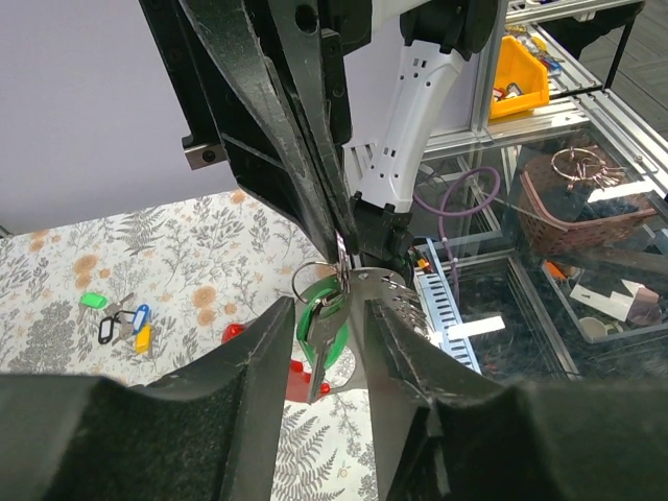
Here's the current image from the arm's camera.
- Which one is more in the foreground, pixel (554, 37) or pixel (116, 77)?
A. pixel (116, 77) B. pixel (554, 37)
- A
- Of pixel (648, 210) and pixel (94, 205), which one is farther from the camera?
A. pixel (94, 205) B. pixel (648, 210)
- A
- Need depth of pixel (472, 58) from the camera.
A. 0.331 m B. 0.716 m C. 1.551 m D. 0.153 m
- B
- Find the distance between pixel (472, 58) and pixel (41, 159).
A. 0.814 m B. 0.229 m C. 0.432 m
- A
